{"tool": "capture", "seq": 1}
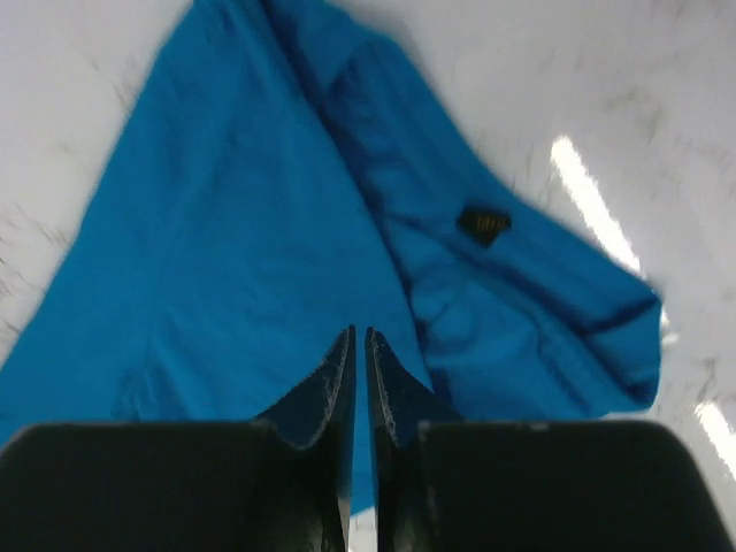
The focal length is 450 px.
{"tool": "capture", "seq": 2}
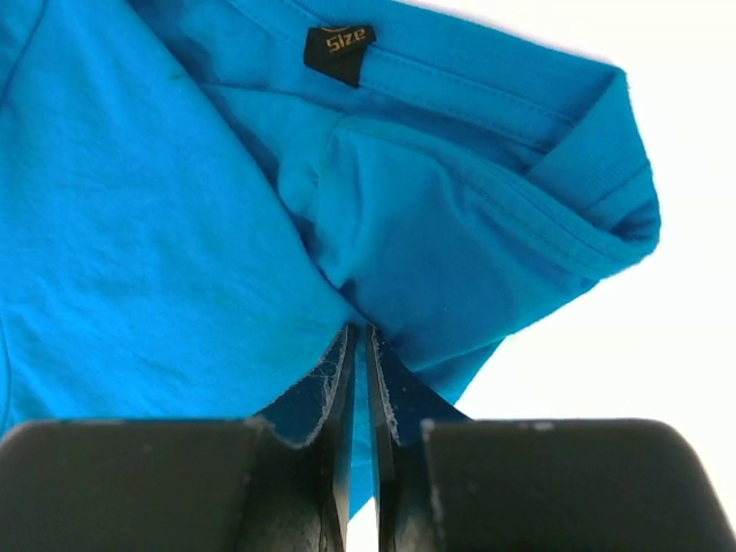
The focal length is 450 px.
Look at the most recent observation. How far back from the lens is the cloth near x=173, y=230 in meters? About 0.156 metres.
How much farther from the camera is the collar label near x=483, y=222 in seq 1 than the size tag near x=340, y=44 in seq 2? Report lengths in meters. 0.054 metres.
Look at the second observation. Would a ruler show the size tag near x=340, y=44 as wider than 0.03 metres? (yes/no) No.
